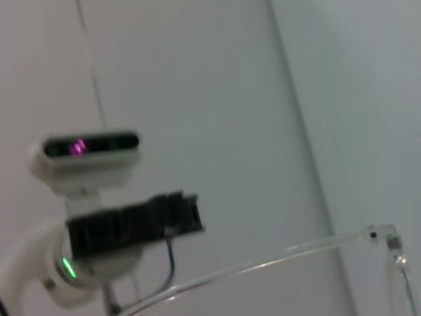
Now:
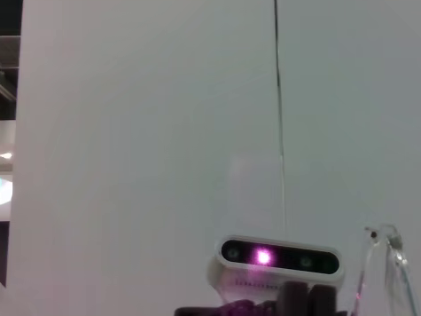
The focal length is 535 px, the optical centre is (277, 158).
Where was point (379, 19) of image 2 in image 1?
[173, 23]
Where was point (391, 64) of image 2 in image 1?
[189, 61]
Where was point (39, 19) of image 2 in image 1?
out of view
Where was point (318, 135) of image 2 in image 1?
[134, 127]
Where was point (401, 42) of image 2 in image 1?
[194, 41]
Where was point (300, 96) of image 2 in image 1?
[113, 94]
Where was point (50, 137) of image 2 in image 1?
out of view
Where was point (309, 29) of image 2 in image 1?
[112, 34]
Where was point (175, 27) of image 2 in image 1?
out of view
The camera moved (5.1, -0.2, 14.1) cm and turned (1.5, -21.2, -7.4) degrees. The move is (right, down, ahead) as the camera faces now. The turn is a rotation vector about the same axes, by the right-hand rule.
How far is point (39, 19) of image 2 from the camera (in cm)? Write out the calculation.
Match in image 1: out of view, so can't triangulate
Depth ~ 84.0 cm
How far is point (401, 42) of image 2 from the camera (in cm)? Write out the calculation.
Match in image 1: (194, 41)
Lens distortion: small
Without the rotation = (194, 41) rotated by (-1.5, 21.2, 7.4) degrees = (409, 57)
Parallax in y = 57 - 42 = 15 px
Pixels from centre = 57 - 158 = -101 px
Depth = (focal length * move down - pixels from centre * move ahead) / parallax = (535 * (-0.2) - (-101) * 14.1) / 15 = (-107 - (-1424.1)) / 15 = 1317.1 / 15 = 87.8 cm
